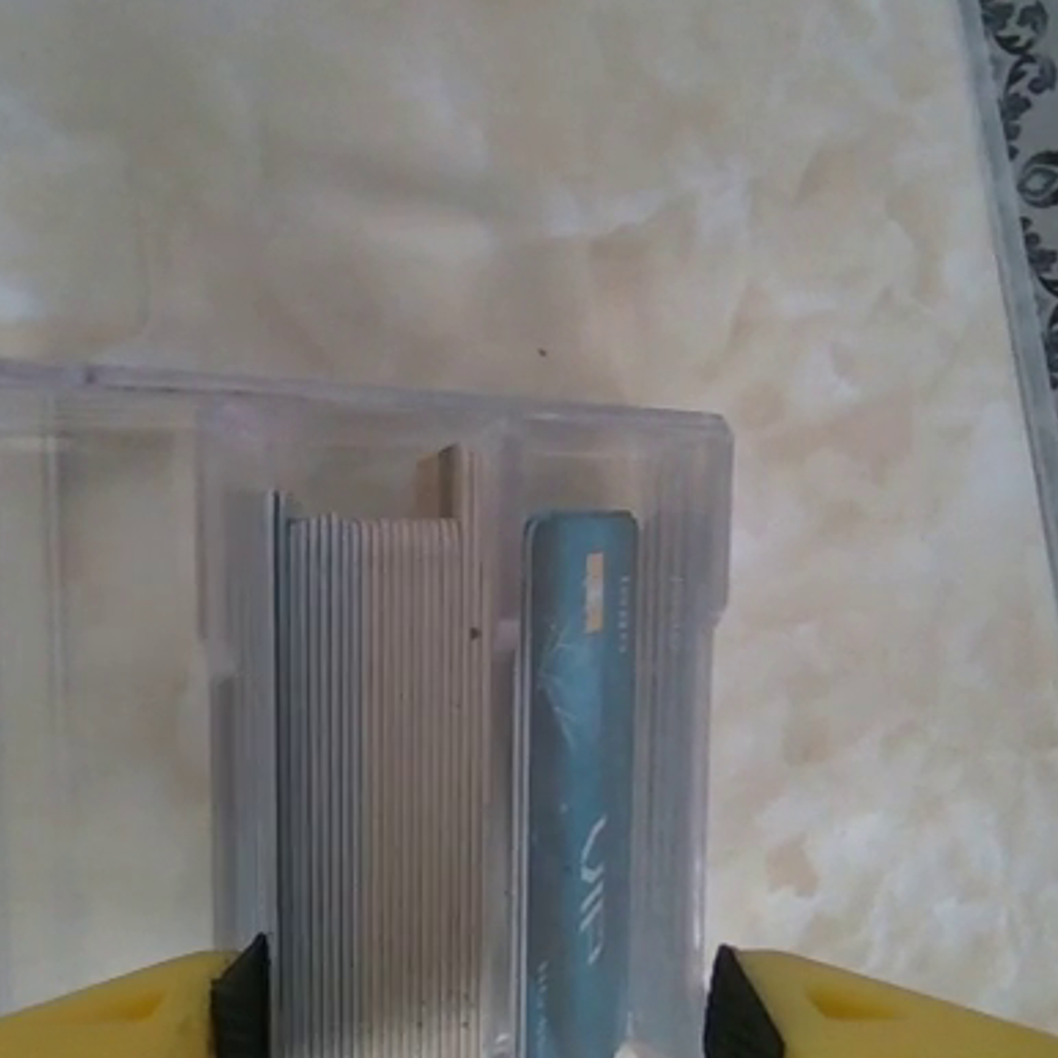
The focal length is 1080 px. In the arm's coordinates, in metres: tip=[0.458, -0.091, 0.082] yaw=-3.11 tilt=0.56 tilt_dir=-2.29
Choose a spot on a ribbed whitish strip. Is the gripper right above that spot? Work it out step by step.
Ribbed whitish strip: pixel (387, 862)
Going straight down, the gripper lands at: (441, 955)
Error right in the picture ≈ -0.006 m
Error up in the picture ≈ 0.010 m
Picture right, in the arm's axes = (cos(yaw), sin(yaw)) = (cos(-3.11), sin(-3.11)) = (-1.000, -0.032)
Picture up, in the arm's axes = (-sin(yaw), cos(yaw)) = (0.032, -1.000)
Move = error right × picture right + error up × picture up = -0.006 × (-1.000, -0.032) + 0.010 × (0.032, -1.000) = (0.006, -0.010) m
Goal = tip + move = (0.458, -0.091) + (0.006, -0.010) = (0.464, -0.101) m
Distance to move = √(0.006² + (-0.010)²) = 0.012 m
Lined up (within 0.02 m)? 0.012 < 0.02, so yes
